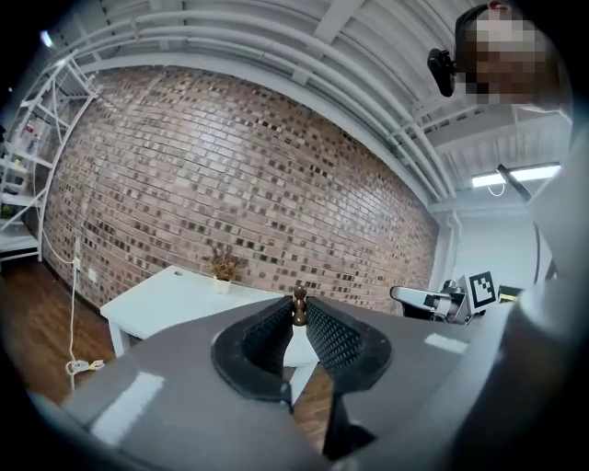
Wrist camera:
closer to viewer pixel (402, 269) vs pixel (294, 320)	Pixel (294, 320).
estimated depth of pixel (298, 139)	100.3 cm.
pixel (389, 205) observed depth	143.9 cm.
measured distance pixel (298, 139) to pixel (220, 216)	84.9 cm.
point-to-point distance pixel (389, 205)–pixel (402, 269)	90.6 cm.
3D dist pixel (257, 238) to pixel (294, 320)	84.7 cm.
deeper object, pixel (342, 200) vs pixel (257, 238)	Pixel (342, 200).
